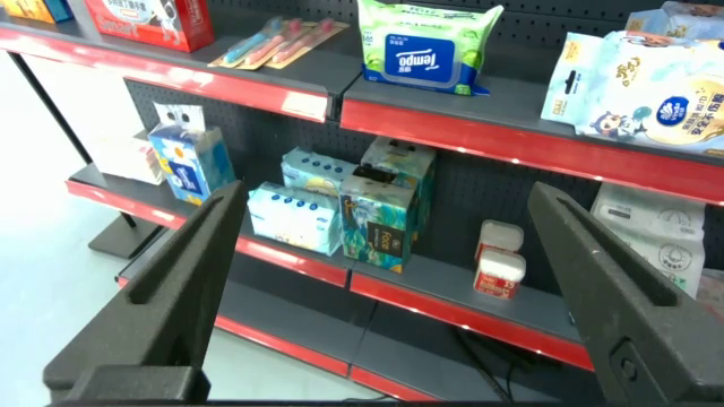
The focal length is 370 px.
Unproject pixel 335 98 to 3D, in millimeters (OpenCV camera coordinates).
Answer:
(-37, -155, 521)

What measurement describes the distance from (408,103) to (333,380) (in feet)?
2.787

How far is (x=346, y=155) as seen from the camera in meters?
0.922

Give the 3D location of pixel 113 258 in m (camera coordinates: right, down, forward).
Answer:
(-0.886, 0.177, 1.314)

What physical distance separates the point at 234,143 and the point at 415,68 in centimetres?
67.3

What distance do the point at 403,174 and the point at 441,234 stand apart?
0.218m

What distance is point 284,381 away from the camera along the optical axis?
104.8 centimetres

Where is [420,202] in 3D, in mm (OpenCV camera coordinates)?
(117, -12, 740)

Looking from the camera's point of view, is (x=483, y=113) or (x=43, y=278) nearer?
(x=483, y=113)

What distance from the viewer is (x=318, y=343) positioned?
3.309ft

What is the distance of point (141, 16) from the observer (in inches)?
24.21

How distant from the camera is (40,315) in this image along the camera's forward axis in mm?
1175

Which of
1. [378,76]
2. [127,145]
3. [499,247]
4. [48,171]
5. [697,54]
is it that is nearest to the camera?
[697,54]

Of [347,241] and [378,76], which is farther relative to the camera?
[347,241]

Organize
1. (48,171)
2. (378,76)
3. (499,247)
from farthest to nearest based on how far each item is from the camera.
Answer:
(48,171) > (499,247) > (378,76)

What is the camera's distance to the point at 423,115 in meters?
0.487

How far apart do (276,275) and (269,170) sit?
0.356 m

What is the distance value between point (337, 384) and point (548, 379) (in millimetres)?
567

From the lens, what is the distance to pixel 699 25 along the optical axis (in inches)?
17.45

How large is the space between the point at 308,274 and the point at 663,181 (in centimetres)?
62.3

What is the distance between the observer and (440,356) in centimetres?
100.2

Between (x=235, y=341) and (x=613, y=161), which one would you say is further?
(x=235, y=341)

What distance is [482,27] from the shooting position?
456 millimetres
